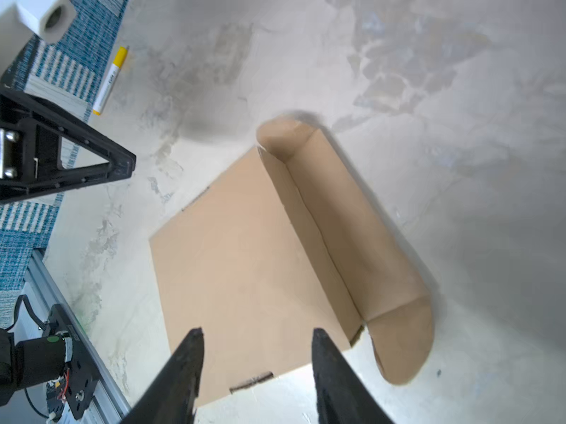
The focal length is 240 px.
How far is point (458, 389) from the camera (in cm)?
14.6
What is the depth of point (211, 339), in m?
0.189
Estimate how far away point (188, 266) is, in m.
0.217
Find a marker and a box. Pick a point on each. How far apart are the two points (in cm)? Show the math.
Marker: at (108, 83), depth ~ 49.0 cm
Box: at (280, 258), depth ~ 16.8 cm
Difference in the image plane ~ 42.3 cm
Depth difference = 49.0 - 16.8 = 32.2 cm
Distance = sqrt(difference in the image plane**2 + depth difference**2) = sqrt(42.3**2 + 32.2**2) = 53.2 cm
